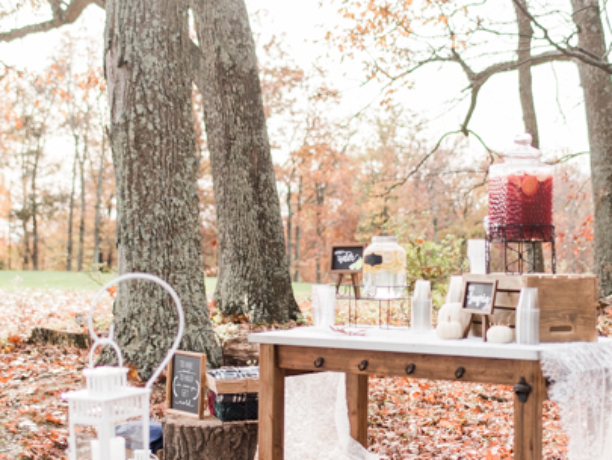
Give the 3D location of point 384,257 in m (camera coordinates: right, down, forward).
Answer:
(0.36, 0.13, 3.92)

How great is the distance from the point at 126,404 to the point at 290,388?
1.63 m

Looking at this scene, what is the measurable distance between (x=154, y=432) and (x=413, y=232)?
433 inches

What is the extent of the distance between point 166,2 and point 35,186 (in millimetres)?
27291

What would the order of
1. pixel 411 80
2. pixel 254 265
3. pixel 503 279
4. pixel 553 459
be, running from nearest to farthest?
pixel 503 279 → pixel 553 459 → pixel 254 265 → pixel 411 80

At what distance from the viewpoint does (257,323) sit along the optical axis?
9.17 metres

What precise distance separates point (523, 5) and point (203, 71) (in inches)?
141

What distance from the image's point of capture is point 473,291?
3570mm

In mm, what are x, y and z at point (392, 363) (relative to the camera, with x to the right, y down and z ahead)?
(366, 567, 3631)

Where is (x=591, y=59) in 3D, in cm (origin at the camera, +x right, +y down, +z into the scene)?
(302, -180, 900)

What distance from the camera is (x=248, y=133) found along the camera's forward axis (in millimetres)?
9501

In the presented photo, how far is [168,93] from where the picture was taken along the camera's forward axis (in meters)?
6.69

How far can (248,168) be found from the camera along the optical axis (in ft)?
30.9

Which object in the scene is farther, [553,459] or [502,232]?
[553,459]

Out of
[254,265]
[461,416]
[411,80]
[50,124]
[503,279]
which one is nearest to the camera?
[503,279]

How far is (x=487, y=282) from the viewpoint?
3530 millimetres

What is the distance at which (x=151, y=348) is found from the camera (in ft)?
21.8

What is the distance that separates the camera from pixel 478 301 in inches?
139

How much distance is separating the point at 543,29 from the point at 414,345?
6.35 metres

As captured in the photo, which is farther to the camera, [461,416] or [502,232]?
[461,416]

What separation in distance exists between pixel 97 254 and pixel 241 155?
72.9 ft

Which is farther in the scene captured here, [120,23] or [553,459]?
[120,23]

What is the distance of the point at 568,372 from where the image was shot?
315 centimetres
